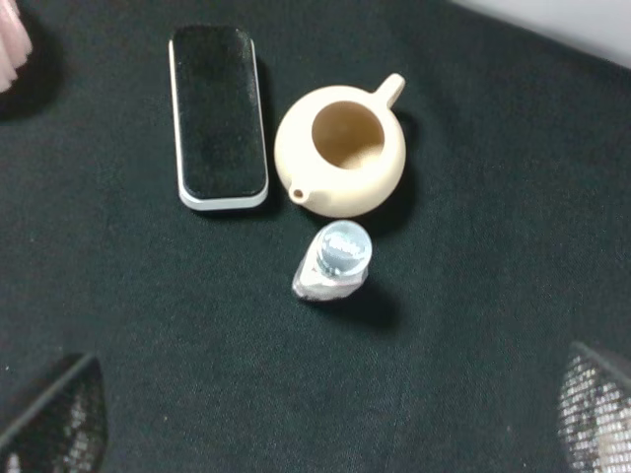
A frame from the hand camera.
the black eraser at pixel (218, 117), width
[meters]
0.059 meters
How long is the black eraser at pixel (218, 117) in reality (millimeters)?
132 millimeters
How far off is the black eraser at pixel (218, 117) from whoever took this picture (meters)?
0.406 meters
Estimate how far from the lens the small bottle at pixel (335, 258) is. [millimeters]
336 millimeters
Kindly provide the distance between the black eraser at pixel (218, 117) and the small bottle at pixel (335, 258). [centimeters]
14.0 centimeters
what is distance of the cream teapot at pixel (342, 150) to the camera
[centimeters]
40.4 centimeters
